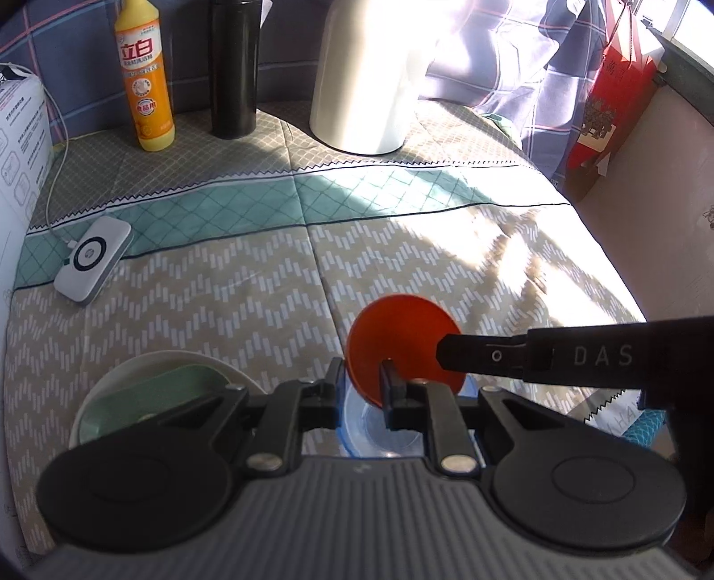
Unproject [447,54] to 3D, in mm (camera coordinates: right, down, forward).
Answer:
(150, -399, 455)

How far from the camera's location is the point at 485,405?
87 millimetres

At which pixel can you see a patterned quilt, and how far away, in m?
(446,250), 0.361 m

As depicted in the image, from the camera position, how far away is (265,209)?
34.3 cm

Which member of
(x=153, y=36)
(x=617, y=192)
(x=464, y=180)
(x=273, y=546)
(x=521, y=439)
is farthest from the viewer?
(x=617, y=192)

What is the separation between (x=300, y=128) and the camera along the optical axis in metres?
0.442

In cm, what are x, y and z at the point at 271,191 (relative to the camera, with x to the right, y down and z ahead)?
(-10.1, -10.8, 36.0)

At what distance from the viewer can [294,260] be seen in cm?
31.5

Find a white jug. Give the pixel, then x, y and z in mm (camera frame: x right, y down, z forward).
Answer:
(371,76), at (13, -252, 342)

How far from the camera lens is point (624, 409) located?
27.3cm

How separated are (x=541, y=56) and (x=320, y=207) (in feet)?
1.956

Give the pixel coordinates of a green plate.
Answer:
(147, 397)

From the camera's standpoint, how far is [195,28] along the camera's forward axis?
313mm

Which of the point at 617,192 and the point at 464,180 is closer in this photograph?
the point at 464,180

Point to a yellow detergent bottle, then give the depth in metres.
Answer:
(145, 76), 0.274 metres

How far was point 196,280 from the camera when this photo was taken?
282 millimetres

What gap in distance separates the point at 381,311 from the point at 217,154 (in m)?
0.344

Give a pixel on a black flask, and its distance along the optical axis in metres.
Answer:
[233,67], 0.326 metres

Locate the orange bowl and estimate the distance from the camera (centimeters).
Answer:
(402, 341), 17.3 centimeters

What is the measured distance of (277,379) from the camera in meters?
0.246

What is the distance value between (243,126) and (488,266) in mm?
371

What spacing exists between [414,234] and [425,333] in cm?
21.2

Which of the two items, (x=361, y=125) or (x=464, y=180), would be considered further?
(x=464, y=180)
